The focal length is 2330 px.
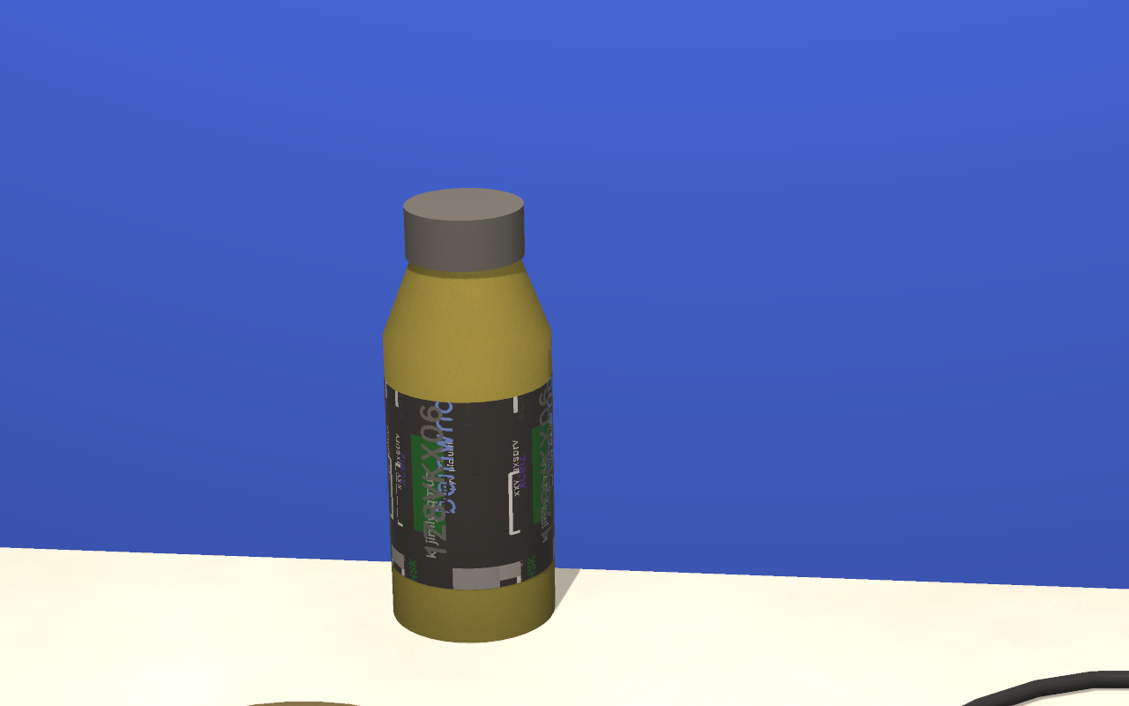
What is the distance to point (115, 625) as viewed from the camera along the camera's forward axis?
0.607 m

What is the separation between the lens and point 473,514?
0.583 metres

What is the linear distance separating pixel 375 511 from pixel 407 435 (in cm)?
34.8

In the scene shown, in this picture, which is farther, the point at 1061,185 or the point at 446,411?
the point at 1061,185

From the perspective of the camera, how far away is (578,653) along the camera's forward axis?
23.17 inches

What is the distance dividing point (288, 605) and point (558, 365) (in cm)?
29.5

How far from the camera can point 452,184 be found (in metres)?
0.877

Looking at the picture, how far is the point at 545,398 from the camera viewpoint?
0.586 m

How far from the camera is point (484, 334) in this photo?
0.570 metres

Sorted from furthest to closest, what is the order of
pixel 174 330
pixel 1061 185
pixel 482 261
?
pixel 174 330
pixel 1061 185
pixel 482 261

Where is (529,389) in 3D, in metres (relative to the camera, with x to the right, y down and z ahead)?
(-0.009, 0.009, 0.579)

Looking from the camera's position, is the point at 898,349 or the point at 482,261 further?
the point at 898,349

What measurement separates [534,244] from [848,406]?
0.443 ft

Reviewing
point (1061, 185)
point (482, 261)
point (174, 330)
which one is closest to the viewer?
point (482, 261)

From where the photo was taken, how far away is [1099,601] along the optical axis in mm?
614

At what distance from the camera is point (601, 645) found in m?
0.593

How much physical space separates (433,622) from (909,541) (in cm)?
35.2

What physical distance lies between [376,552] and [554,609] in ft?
1.077

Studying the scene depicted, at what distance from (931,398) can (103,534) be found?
0.336 meters

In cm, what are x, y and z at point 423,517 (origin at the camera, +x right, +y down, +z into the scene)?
(-3.5, 4.1, 58.6)

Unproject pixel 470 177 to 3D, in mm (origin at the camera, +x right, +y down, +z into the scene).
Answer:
(-35, -66, 875)

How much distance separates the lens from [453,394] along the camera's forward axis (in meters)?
0.572
